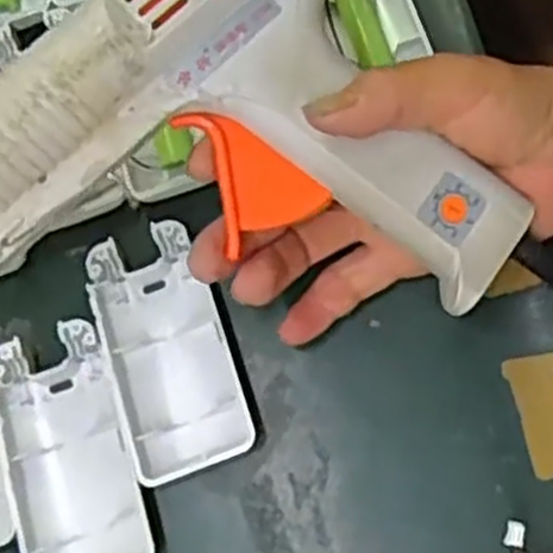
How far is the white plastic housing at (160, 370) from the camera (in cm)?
35.4
